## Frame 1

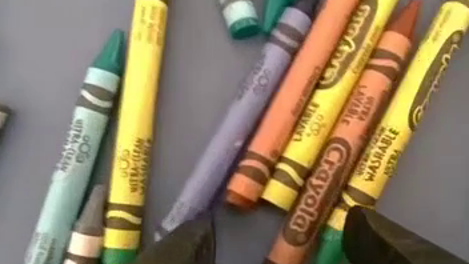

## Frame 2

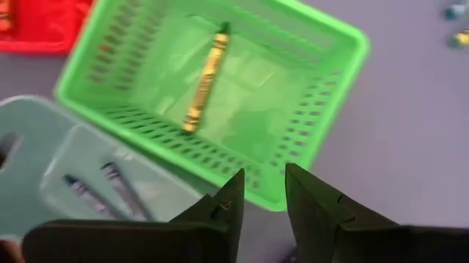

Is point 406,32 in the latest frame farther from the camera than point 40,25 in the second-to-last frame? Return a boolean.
True
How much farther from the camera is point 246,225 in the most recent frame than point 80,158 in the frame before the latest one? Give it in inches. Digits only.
3.2
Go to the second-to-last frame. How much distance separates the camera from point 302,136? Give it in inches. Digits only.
4.3
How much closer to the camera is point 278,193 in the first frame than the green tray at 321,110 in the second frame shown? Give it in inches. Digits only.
1.3
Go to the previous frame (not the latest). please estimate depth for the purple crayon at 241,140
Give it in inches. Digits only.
4.4
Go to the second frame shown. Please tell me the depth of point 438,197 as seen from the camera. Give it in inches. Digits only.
7.5
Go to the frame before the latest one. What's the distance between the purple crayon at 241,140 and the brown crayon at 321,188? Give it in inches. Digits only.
0.9
